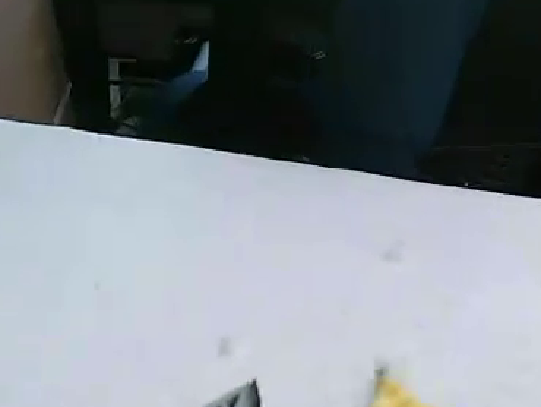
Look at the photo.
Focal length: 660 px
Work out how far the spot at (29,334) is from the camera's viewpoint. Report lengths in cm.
~40.0 centimetres
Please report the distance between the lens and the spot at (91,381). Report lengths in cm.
~37.0 centimetres
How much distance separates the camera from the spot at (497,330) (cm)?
~41.8 centimetres
